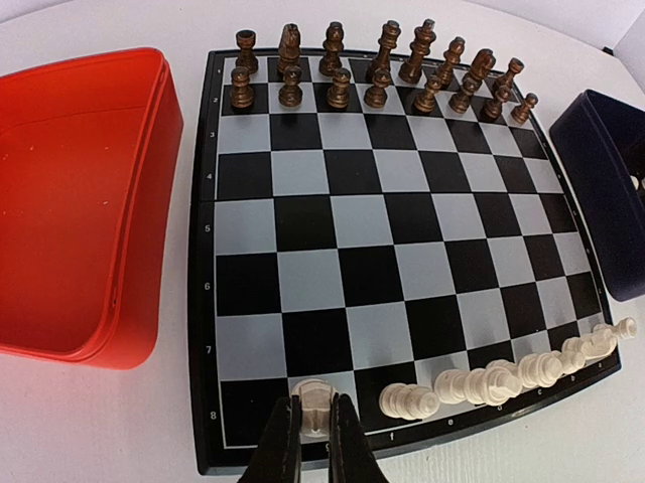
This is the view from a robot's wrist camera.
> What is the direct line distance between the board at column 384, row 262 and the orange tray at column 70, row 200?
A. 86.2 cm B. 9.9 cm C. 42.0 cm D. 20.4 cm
D.
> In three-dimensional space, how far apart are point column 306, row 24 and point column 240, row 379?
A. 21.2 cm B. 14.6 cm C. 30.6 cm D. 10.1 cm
C.
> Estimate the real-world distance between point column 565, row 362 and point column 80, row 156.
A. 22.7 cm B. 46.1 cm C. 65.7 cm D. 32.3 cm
D.
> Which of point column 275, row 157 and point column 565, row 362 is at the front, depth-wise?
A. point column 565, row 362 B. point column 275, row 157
A.
